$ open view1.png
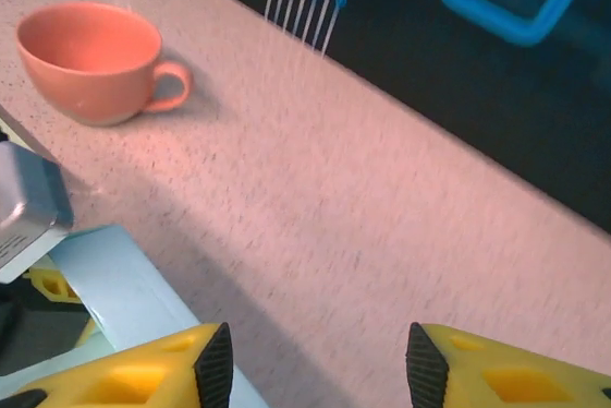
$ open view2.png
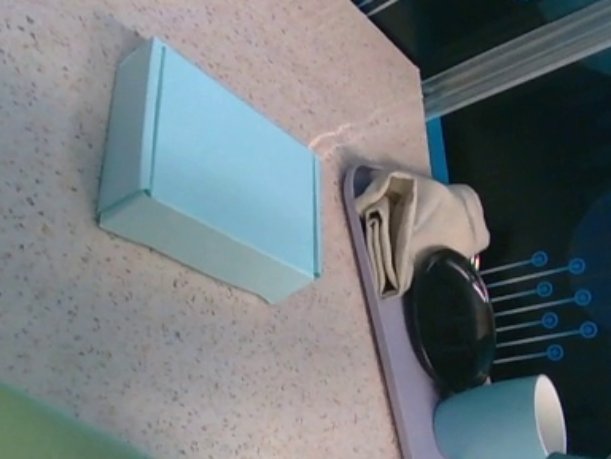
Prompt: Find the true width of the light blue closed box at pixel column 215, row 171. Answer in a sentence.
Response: It's about 15.6 centimetres across.

